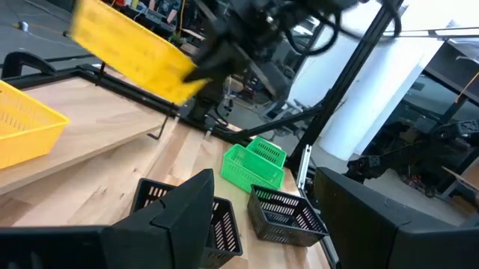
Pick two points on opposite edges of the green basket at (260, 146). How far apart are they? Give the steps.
Real size ≈ 12.0 cm
Edge pixels: (252, 142), (284, 160)
Size in the image = sqrt((284 - 252)^2 + (160 - 142)^2) = 37 px
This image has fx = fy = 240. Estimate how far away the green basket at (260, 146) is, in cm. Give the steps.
Depth = focal length * real size / size in the image = 240 * 12.0 / 37 = 77.8 cm
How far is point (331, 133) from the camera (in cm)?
387.4
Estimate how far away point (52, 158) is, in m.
0.328
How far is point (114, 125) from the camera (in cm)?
47.9
